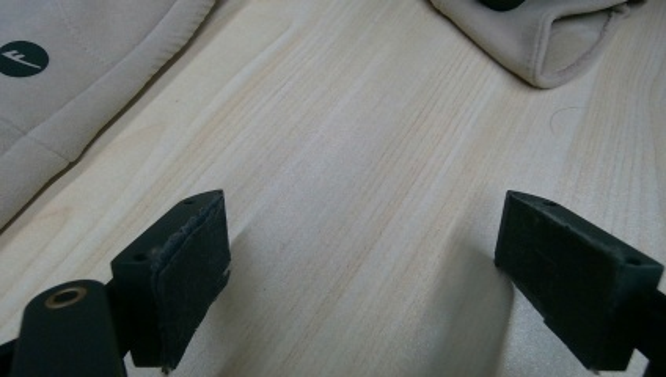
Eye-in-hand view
1. need distance the surface at (192, 208) to the surface at (219, 296)
Reply in plain English.
Taking depth into account, the surface at (192, 208) and the surface at (219, 296) are 0.036 metres apart.
2. Range to the surface at (544, 151)? Reply in plain English.
The surface at (544, 151) sits 0.124 metres from the camera.
3. Which one's further back, the surface at (316, 135) or the surface at (192, 208)? Reply in plain English.
In this photo, of the surface at (316, 135) and the surface at (192, 208), the more distant one is the surface at (316, 135).
4. Compare the depth of the surface at (219, 296) and the surface at (577, 99). Which is farther? Reply in plain English.
Looking at the surface at (219, 296) and the surface at (577, 99), the one further back is the surface at (577, 99).
5. In this picture, how far from the camera is the surface at (267, 84)? Reply in plain English.
The camera is separated from the surface at (267, 84) by 0.138 metres.
6. From where this photo was taken, how far away is the surface at (247, 62)? Reply in plain English.
The camera is separated from the surface at (247, 62) by 0.144 metres.
